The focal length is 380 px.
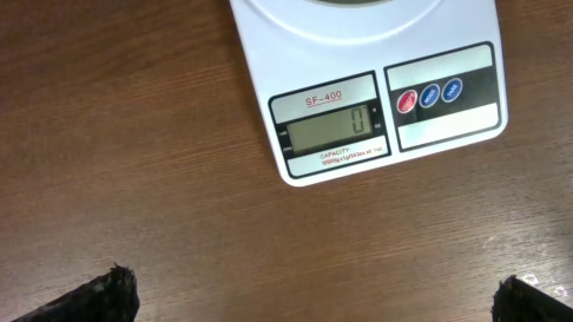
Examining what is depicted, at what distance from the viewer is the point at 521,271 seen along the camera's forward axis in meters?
0.27

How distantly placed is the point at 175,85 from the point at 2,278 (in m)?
0.20

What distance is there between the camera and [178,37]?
0.26 meters

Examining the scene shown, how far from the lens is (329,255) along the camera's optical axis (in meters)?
0.28

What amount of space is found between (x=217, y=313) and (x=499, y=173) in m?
0.23

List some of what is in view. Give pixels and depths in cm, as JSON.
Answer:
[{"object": "white scale", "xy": [383, 98], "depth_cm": 23.5}]

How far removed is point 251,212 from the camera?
276 mm

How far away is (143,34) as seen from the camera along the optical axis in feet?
0.85

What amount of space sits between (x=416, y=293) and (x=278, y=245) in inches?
4.29

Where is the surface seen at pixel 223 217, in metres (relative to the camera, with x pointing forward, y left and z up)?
(0.278, 0.044, -0.040)

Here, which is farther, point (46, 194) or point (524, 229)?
point (46, 194)

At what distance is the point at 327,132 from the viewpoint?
243mm

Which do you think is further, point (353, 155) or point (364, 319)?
point (364, 319)

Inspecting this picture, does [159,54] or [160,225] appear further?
[160,225]

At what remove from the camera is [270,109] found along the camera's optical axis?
0.24 meters

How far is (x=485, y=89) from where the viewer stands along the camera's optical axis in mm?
230

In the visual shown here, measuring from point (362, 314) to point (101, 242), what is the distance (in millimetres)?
198

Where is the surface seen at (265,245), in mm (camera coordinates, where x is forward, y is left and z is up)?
(280, 14, -61)
